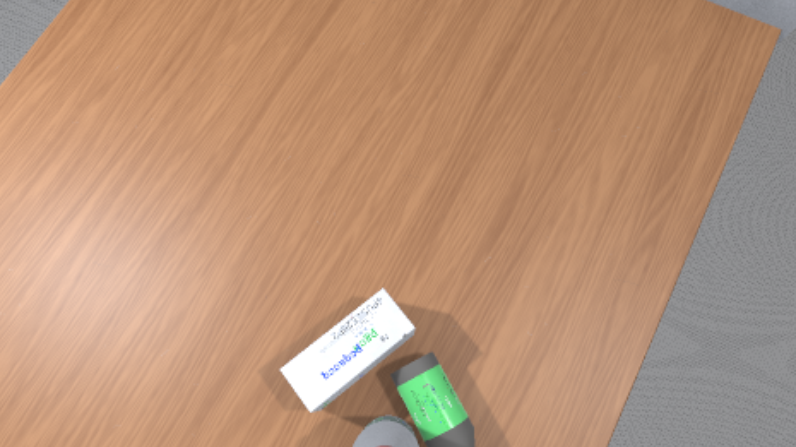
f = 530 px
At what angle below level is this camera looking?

Approx. 73 degrees

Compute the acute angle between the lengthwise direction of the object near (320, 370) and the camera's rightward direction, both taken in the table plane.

Approx. 39 degrees

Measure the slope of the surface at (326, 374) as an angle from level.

Approx. 0 degrees

